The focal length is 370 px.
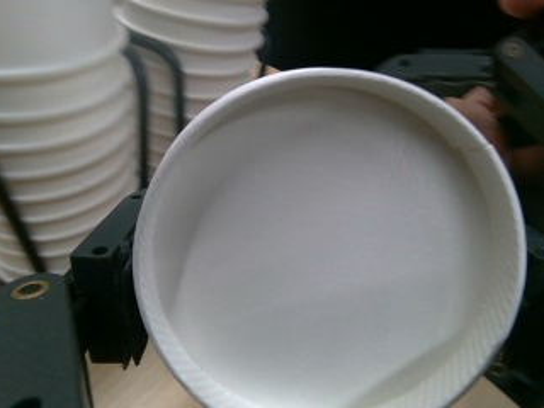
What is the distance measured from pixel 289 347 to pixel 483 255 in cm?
4.7

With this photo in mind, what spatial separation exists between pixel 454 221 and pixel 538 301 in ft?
0.073

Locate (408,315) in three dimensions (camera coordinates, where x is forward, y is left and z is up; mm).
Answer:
(84, -31, -25)

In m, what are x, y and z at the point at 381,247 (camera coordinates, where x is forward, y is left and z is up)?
(0.085, -0.025, -0.010)

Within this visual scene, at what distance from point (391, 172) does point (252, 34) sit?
165 mm

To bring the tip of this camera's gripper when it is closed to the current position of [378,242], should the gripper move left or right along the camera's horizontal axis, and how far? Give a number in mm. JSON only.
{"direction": "right", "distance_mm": 17}

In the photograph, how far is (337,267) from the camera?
0.279ft

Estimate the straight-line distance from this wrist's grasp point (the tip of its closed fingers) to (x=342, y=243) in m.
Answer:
0.029

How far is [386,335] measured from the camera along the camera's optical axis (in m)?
0.084

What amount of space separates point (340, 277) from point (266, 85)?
45mm

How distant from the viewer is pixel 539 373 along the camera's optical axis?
8.0 cm

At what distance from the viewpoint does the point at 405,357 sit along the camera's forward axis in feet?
0.272

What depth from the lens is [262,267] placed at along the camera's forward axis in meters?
0.085

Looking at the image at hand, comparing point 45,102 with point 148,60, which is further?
point 148,60

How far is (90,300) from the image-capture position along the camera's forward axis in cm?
7.3

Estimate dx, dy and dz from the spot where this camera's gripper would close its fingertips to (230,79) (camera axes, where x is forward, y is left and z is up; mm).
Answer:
(108, 32, 77)

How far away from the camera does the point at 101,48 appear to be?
0.141 m

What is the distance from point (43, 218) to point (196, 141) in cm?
12.1

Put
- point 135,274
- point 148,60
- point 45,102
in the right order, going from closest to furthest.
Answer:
1. point 135,274
2. point 45,102
3. point 148,60

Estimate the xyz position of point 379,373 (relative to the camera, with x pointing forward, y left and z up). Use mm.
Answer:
(82, -24, -38)

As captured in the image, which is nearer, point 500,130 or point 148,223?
point 148,223

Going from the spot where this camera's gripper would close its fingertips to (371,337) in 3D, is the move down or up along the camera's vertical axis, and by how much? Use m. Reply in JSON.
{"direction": "down", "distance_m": 0.028}

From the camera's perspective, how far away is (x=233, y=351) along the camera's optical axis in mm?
83

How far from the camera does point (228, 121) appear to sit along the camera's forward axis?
0.077 m

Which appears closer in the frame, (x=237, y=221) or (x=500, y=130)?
(x=237, y=221)

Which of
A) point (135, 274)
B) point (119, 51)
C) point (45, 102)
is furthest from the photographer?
point (119, 51)

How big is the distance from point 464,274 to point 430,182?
22 mm
